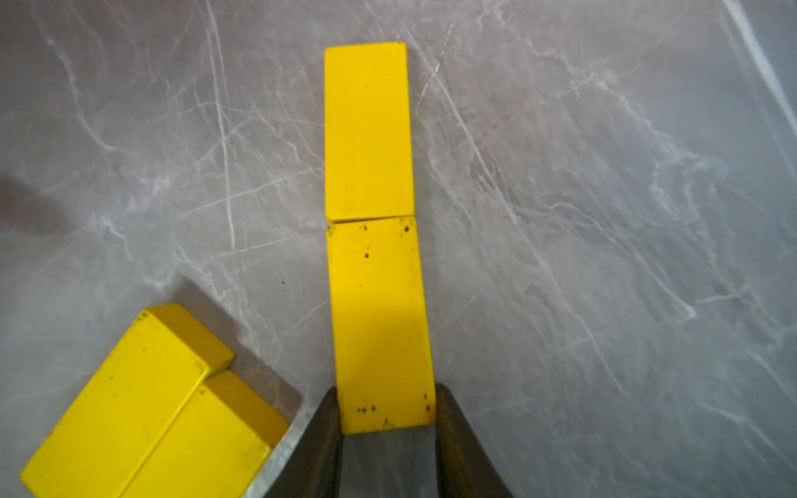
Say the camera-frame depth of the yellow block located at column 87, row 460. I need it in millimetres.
87 millimetres
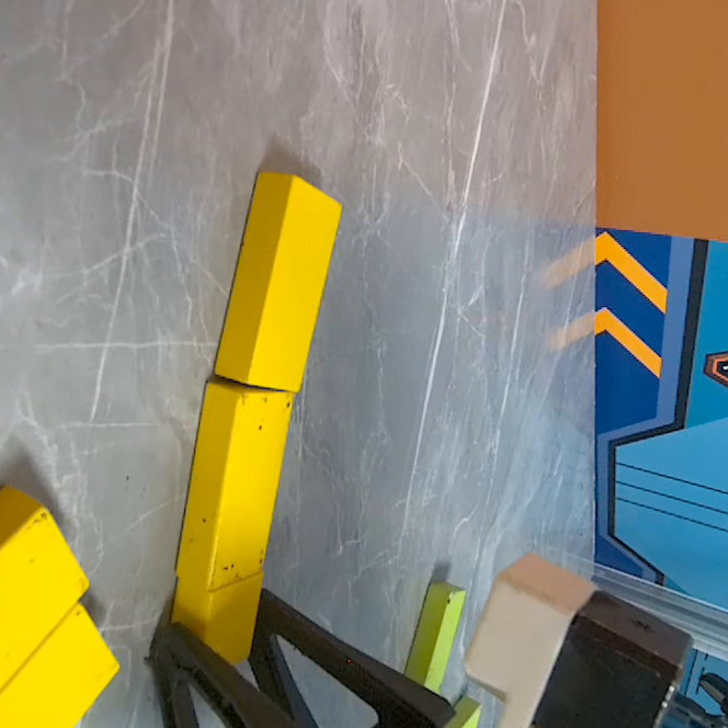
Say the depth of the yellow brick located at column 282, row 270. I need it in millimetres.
223 millimetres
